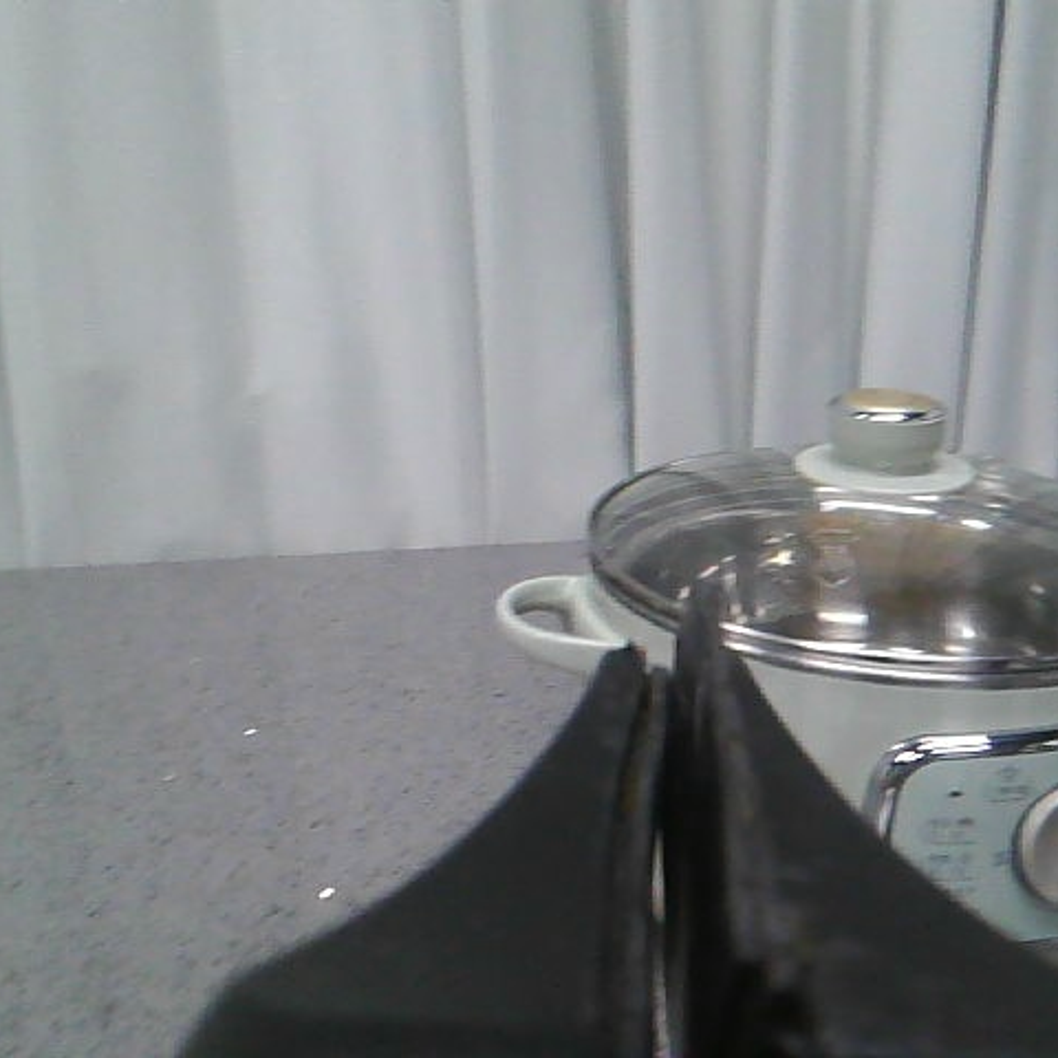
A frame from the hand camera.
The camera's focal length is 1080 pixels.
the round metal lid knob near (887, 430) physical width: 4.3 cm
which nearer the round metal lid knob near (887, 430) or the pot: The pot
